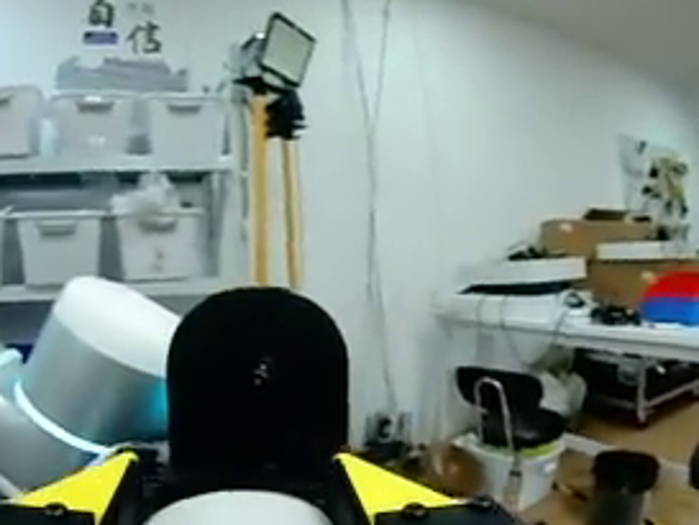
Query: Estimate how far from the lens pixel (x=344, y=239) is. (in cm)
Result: About 243.2 cm from the camera.
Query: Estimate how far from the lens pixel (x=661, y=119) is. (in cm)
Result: About 382.3 cm from the camera.
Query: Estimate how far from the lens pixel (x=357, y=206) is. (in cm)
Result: About 247.0 cm from the camera.
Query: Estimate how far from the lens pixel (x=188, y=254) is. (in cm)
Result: About 166.1 cm from the camera.
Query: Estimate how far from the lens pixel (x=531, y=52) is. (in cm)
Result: About 309.4 cm from the camera.
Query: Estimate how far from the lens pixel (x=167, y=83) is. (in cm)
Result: About 211.1 cm from the camera.
